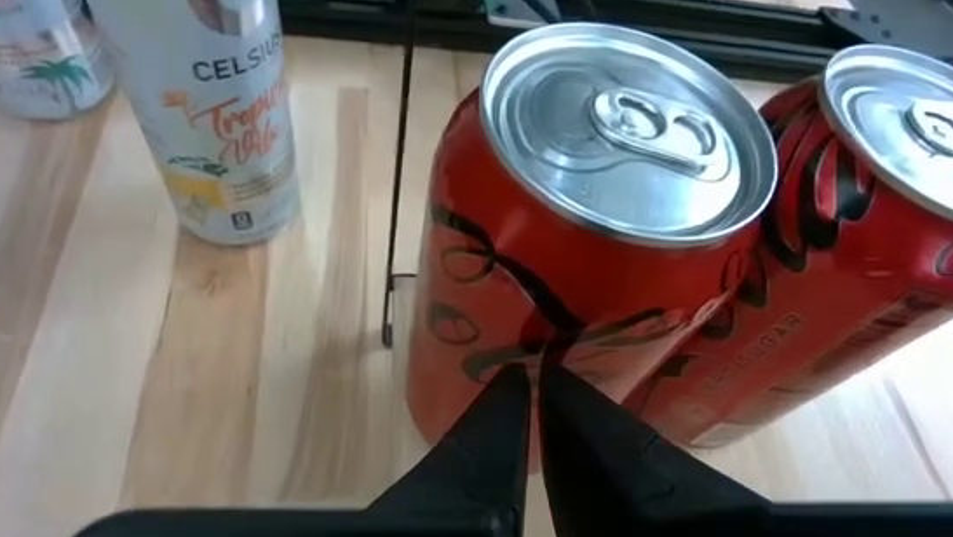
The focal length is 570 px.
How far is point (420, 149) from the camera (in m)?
0.322
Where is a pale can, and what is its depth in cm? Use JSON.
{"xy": [192, 39], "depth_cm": 17.5}
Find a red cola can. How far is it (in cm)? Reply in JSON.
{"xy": [905, 215], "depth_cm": 10.7}
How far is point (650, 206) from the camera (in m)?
0.093
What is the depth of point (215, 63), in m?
0.184
